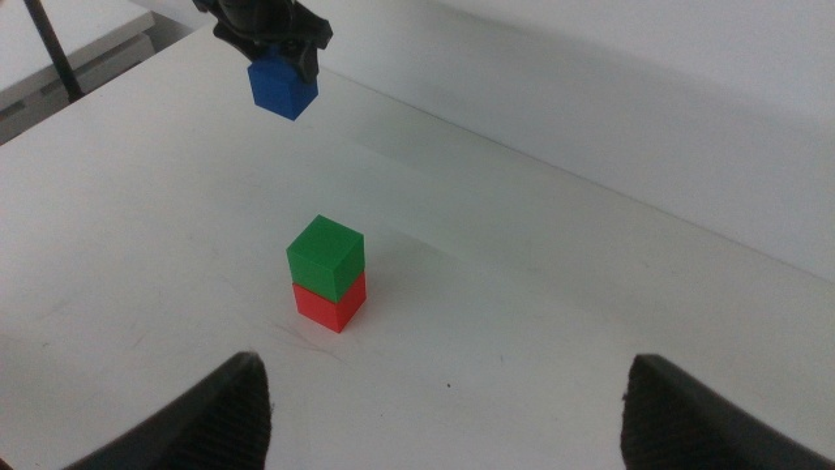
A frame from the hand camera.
Would you mind estimating how wide the green cube @ (326, 253) is? (Unit: inches)

2.7 inches

Guess how far the green cube @ (326, 253) is from the lens. (Unit: inches)

20.4 inches

The thin dark rod @ (65, 73) — depth? (Unit: inches)

31.0 inches

Please estimate how far the thin dark rod @ (65, 73) lies from the green cube @ (326, 253). (Unit: inches)

20.6 inches

